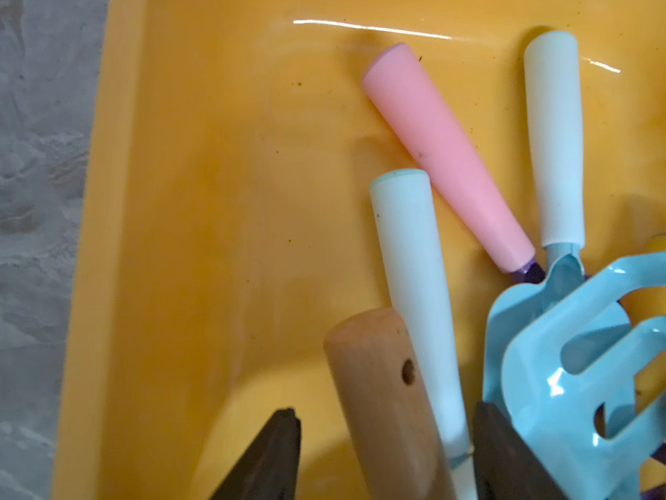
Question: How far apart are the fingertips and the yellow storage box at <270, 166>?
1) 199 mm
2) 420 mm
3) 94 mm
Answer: 3

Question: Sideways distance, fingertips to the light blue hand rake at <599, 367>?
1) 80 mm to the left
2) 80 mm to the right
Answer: 2

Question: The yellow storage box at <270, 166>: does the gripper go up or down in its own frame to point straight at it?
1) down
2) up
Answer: 2

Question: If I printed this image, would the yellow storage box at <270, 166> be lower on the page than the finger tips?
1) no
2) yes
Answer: 1

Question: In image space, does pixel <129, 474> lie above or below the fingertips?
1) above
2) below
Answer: 2

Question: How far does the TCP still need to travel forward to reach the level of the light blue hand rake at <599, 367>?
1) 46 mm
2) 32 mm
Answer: 2

